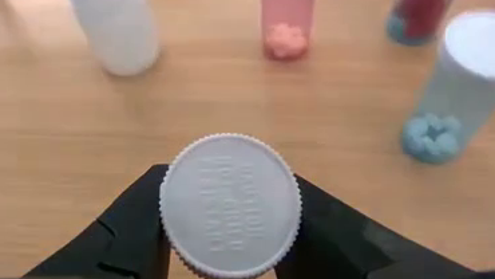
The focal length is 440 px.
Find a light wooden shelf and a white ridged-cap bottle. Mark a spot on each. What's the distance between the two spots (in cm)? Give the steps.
Light wooden shelf: pixel (30, 184), depth ≈ 19.8 cm
White ridged-cap bottle: pixel (229, 208), depth ≈ 6.4 cm
Offset across the image ≈ 8.0 cm
Depth offset = 19.8 - 6.4 = 13.4 cm
Distance = √(offset across the image² + depth offset²) = √(8.0² + 13.4²) = 15.6 cm
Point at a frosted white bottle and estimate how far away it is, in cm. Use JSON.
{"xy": [110, 4], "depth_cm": 18.3}
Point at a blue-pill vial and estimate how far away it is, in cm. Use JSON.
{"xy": [472, 81], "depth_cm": 12.6}
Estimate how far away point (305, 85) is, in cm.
20.3
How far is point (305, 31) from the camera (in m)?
0.200
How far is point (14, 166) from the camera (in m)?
0.204
